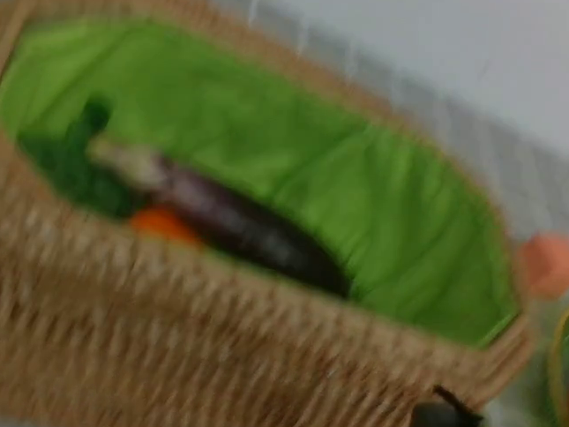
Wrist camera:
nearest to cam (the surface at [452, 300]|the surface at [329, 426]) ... surface at [329, 426]
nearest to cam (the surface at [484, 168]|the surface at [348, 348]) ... surface at [348, 348]
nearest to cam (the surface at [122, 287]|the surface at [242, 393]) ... surface at [122, 287]
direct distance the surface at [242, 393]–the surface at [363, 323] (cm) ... 6.0
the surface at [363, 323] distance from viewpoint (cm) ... 30.0
